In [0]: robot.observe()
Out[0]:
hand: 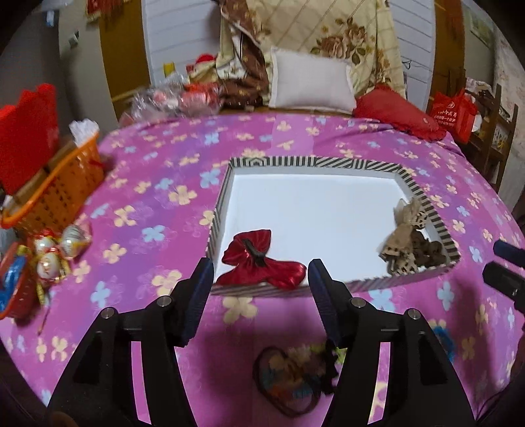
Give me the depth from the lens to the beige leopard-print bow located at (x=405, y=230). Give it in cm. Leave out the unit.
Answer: 21.2
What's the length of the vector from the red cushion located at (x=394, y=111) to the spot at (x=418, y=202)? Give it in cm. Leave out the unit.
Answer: 59.3
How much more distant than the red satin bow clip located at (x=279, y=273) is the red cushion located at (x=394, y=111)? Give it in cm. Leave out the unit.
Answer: 41.8
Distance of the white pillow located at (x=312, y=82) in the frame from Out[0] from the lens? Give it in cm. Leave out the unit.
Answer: 73.8
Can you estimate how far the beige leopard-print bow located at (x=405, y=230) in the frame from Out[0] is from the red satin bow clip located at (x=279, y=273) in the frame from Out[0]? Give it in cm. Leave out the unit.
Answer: 17.9
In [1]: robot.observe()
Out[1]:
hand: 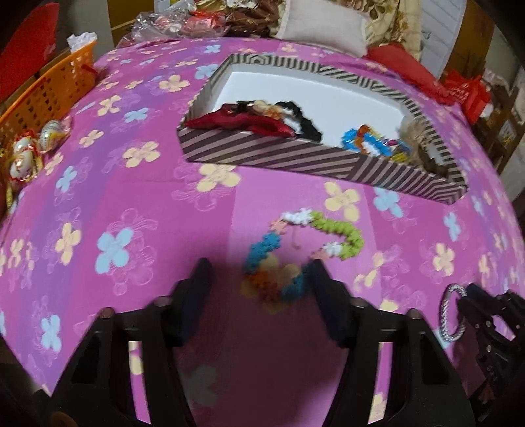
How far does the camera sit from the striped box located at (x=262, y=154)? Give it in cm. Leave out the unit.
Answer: 15.5
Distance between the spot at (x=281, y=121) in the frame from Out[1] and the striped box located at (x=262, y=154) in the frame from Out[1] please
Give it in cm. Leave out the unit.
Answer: 5.7
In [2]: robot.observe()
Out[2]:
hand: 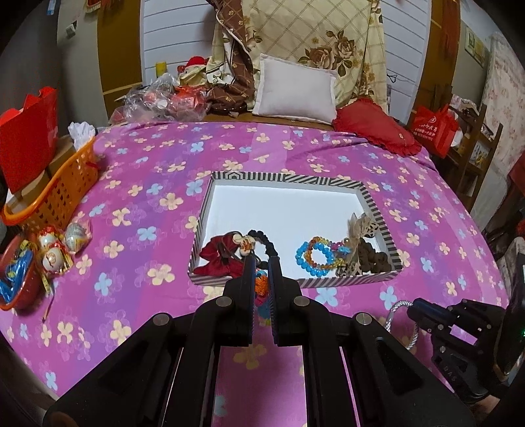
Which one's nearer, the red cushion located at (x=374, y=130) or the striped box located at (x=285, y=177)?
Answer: striped box
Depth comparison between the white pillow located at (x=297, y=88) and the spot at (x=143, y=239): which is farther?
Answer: white pillow located at (x=297, y=88)
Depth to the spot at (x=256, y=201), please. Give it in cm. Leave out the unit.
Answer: 39.0
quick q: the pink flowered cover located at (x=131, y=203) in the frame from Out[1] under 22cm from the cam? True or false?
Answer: True.
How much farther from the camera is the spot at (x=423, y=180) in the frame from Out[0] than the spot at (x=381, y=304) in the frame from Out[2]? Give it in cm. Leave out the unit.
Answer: 9.1
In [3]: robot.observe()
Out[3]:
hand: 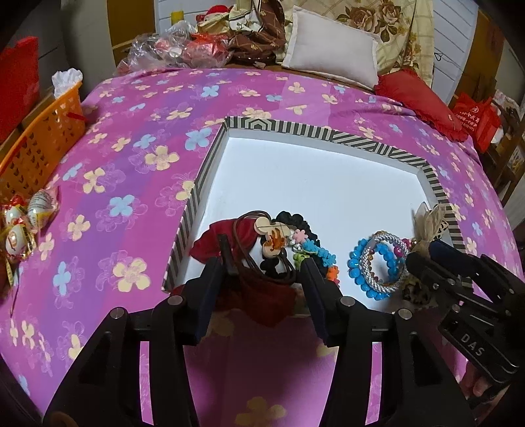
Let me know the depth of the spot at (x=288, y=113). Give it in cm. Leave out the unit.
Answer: 30.2
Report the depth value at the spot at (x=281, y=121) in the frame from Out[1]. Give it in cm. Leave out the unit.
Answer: 18.4
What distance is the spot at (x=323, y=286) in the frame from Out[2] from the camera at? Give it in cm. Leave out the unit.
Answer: 27.5
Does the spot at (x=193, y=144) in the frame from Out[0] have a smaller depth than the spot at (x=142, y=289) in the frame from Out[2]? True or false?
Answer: False.
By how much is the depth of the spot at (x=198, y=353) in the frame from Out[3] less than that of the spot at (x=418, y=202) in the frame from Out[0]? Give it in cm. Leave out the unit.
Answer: 11.5
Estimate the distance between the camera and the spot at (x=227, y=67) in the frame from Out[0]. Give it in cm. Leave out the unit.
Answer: 74.9
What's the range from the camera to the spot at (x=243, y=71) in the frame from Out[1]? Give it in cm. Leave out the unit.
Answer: 27.3
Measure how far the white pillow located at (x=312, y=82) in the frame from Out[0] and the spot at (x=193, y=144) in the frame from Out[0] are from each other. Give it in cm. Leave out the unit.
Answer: 63.2
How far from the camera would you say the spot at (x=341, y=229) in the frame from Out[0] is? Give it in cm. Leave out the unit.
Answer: 26.0
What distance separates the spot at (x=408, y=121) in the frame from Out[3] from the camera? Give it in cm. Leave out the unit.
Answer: 41.7
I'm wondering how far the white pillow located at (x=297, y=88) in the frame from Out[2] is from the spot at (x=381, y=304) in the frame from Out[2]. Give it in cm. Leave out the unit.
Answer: 92.9
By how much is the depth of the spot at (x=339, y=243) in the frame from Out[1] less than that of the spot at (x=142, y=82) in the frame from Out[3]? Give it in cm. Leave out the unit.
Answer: 29.0
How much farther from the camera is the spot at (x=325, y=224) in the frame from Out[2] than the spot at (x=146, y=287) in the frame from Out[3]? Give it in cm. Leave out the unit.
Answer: 20.8
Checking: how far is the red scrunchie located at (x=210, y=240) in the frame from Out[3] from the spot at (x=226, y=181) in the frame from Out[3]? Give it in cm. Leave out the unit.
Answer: 8.5
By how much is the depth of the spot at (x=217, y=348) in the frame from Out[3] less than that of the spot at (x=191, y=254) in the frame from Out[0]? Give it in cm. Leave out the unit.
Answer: 10.9
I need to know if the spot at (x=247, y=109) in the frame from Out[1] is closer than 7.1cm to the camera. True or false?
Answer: False.
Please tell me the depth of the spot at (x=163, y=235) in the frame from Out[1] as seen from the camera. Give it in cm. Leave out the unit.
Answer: 13.4
